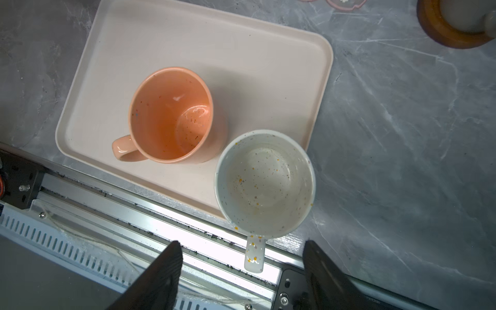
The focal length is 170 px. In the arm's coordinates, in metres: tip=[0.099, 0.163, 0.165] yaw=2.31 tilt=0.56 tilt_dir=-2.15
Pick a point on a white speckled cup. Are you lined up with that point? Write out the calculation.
White speckled cup: pixel (264, 182)
Spot straight below the gripper: (256, 198)
Gap right in the picture: about 0.011 m
Gap up in the picture: about 0.020 m
Picture right, in the arm's axes = (cos(yaw), sin(yaw)) = (cos(2.31), sin(2.31)) = (-0.674, 0.739)
Picture up, in the arm's axes = (-sin(yaw), cos(yaw)) = (-0.739, -0.674)
Move = gap right * picture right + gap up * picture up = 0.011 * (-0.674, 0.739) + 0.020 * (-0.739, -0.674) = (-0.022, -0.005) m
Target = tip + move = (0.099, 0.163) + (-0.022, -0.005) = (0.077, 0.158) m
Length of the move = sqrt((-0.022)^2 + (-0.005)^2) = 0.023 m
Lined up (within 0.02 m)? 0.023 >= 0.02, so no
